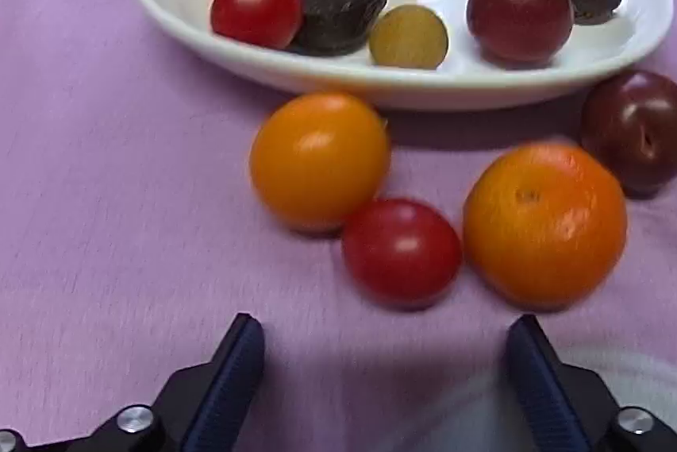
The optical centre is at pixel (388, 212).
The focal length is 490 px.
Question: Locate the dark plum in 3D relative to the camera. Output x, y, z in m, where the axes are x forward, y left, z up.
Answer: (0.136, -0.079, 0.023)

